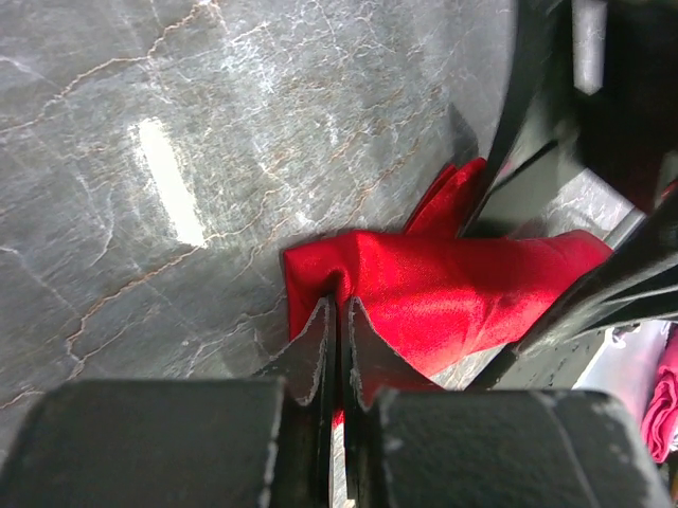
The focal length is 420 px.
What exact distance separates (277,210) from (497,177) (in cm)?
9.7

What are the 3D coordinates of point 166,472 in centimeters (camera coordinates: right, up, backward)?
(-1.3, -1.6, -3.0)

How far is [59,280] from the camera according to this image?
101 millimetres

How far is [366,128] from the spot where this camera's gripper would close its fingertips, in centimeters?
6.8

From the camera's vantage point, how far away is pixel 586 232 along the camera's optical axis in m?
0.269

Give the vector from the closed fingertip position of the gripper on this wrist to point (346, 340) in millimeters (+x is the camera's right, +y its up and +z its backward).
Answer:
(2, -3, 46)

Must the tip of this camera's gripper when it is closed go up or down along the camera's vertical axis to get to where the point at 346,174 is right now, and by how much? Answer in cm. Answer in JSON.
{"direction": "up", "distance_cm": 4.9}

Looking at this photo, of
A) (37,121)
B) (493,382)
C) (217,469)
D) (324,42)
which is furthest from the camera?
(493,382)

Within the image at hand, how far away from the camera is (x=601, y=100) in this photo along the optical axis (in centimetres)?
15.7

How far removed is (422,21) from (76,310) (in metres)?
0.157

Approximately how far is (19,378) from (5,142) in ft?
0.183

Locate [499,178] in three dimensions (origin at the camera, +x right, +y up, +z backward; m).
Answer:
(0.066, 0.033, -0.178)

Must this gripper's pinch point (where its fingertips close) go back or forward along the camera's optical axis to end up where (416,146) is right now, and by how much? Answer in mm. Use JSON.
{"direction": "forward", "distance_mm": 29}

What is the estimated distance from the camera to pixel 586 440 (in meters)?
0.031

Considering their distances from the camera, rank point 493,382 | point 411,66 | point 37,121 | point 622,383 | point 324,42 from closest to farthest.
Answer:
1. point 37,121
2. point 324,42
3. point 411,66
4. point 493,382
5. point 622,383

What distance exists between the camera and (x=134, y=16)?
0.099 metres

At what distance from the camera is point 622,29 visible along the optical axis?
129 millimetres

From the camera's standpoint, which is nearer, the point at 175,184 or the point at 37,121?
the point at 37,121

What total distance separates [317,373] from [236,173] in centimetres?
7.0

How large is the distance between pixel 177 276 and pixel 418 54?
126 millimetres

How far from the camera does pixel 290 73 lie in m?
0.130

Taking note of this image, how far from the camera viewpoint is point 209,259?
0.414 ft

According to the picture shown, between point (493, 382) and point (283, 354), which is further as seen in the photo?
point (493, 382)

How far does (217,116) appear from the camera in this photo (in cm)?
11.8

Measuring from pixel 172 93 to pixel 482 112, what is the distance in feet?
0.498

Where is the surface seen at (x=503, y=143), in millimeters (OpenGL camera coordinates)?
(66, 47, -173)

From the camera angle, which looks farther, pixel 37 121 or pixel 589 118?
pixel 589 118
